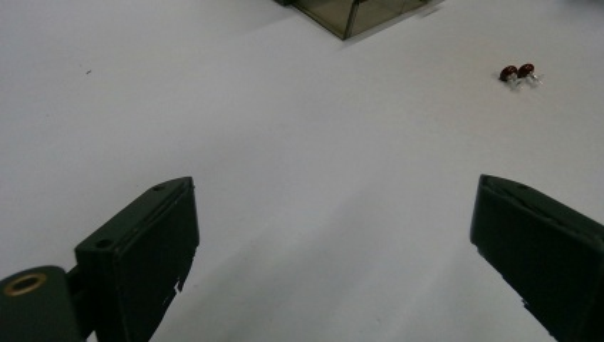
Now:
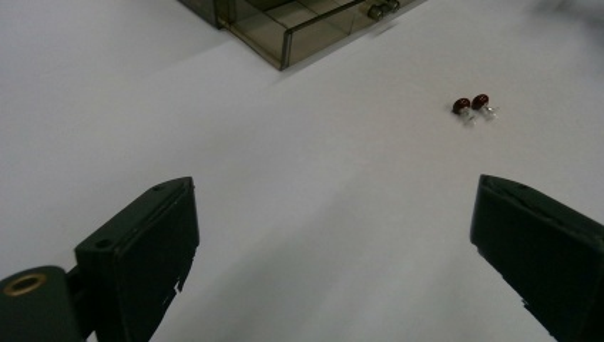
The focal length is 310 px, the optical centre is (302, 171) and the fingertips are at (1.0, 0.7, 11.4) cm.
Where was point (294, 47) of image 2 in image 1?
[356, 19]
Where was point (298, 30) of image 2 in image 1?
[363, 3]
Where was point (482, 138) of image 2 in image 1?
[529, 101]
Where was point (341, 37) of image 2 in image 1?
[393, 16]
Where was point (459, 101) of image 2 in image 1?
[507, 69]
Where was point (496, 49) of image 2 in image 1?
[537, 29]
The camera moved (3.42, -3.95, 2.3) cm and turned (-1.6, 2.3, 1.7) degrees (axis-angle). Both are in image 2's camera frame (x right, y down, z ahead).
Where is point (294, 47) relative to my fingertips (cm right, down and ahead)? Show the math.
Match in image 1: (356, 19)
Lens distortion: small
With the camera's turn undone = (356, 19) rotated by (1.6, -2.3, -1.7) degrees = (339, 8)
Disparity in x = 339 - 294 = 45 px
Pixels from centre = 339 - 302 = 37 px
Depth = (focal length × move right - pixels from centre × move ahead) / disparity = (310 × 3.42 - 37 × 2.3) / 45 = (1060.2 - 85.1) / 45 = 975.1 / 45 = 21.7 cm
Right of the camera = (x - centre x) × depth / focal length = (294 - 302) × 21.7 / 310 = -0.6 cm
Down from the camera = (y - centre y) × depth / focal length = (47 - 171) × 21.7 / 310 = -8.7 cm
From the fingertips = (right, down, depth) - fingertips = (-0.6, -8.7, 21.7) - (1.0, 0.7, 11.4) = (-1.6, -9.4, 10.3) cm
Between the fingers? no
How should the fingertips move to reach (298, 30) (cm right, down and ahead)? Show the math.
Match in image 1: (363, 3)
Lens distortion: small
With the camera's turn undone = (363, 3) rotated by (1.6, -2.3, -1.7) degrees = (346, -9)
Disparity in x = 346 - 298 = 48 px
Pixels from centre = 346 - 302 = 44 px
Depth = (focal length × move right - pixels from centre × move ahead) / disparity = (310 × 3.42 - 44 × 2.3) / 48 = (1060.2 - 101.2) / 48 = 959 / 48 = 20.0 cm
Right of the camera = (x - centre x) × depth / focal length = (298 - 302) × 20.0 / 310 = -0.3 cm
Down from the camera = (y - centre y) × depth / focal length = (30 - 171) × 20.0 / 310 = -9.1 cm
From the fingertips = (right, down, depth) - fingertips = (-0.3, -9.1, 20.0) - (1.0, 0.7, 11.4) = (-1.3, -9.8, 8.6) cm
Between the fingers? no
